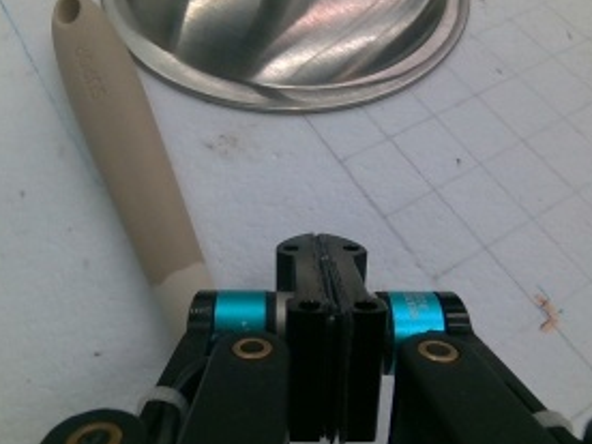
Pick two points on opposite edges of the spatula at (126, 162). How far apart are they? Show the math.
Actual size ≈ 2.1 cm
Endpoints: (99, 174), (164, 147)
Apparent size = √((164 − 99)² + (174 − 147)²) = 70 px
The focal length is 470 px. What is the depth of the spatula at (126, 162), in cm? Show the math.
Depth = focal length × actual size ÷ apparent size = 470 × 2.1 ÷ 70 = 14.1 cm
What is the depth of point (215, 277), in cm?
13.2
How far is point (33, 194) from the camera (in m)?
0.143
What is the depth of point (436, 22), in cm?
17.8
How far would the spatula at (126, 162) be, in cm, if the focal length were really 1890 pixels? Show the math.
Depth = focal length × actual size ÷ apparent size = 1890 × 2.1 ÷ 70 = 56.7 cm
